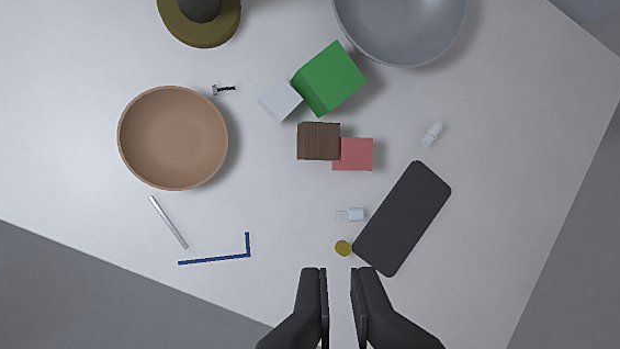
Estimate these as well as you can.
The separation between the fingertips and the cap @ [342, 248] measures 325 mm.
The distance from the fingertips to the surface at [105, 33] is 408 mm.
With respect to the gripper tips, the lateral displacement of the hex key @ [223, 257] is 118 mm to the left.
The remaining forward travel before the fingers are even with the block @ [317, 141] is 291 mm.
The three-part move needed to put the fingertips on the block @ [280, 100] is 46 mm to the left, 50 mm up and 302 mm forward.
